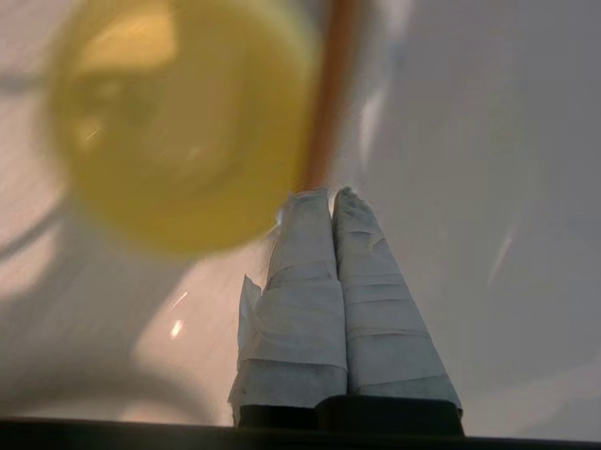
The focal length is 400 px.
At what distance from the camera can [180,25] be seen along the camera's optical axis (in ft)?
0.656

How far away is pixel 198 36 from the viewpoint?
20.4 centimetres

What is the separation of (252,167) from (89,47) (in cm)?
9.9

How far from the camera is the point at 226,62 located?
21.1 cm

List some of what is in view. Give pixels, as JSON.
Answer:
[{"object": "blurred yellow bowl", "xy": [169, 125]}]

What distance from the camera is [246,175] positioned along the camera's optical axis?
0.225 meters

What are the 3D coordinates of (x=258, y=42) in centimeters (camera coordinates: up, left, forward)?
(9.7, 2.3, 21.4)

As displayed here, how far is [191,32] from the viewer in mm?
202

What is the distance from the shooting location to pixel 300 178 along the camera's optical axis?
22.9 centimetres

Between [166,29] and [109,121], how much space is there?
0.055 m

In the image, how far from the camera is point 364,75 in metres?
0.226

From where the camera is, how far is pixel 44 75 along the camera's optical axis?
0.629 ft

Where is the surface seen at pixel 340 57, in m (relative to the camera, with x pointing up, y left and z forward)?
(0.092, -0.022, 0.222)

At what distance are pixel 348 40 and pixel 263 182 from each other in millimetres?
90

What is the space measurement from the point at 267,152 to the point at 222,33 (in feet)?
0.214
